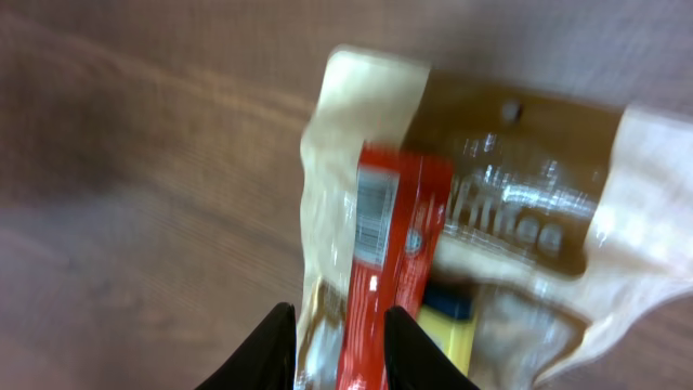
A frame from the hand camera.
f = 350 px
Counting sideways only, which of the red stick pack seen at [405, 179] or the packet seen at [574, 168] sits farther from the right side of the frame?
(1) the red stick pack
(2) the packet
Answer: (1)
From the camera's view, which way should the packet seen at [574, 168] be slid if it is meant to get closer to the barcode seen at [376, 194] sideways: right or left?
(1) right
(2) left
Answer: (2)
